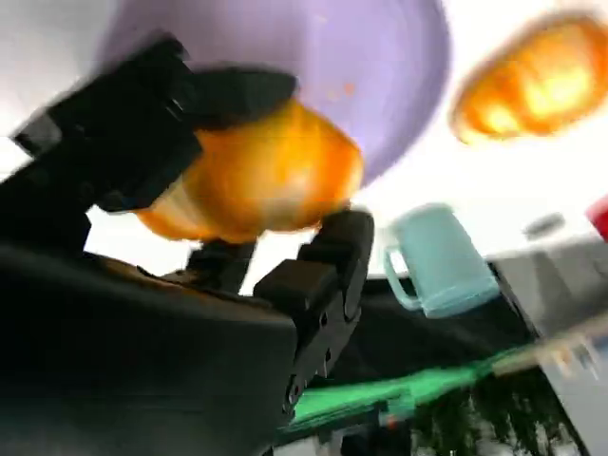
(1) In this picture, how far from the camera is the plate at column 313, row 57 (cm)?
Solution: The depth is 21 cm.
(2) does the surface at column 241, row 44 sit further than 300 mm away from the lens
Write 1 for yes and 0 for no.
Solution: 0
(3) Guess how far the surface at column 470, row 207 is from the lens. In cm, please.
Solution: Depth: 42 cm.
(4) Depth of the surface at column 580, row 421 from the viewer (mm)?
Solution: About 1765 mm from the camera.
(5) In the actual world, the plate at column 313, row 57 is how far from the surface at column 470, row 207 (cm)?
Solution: Somewhere around 29 cm.
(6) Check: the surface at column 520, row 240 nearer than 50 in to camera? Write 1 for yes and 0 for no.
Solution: 1
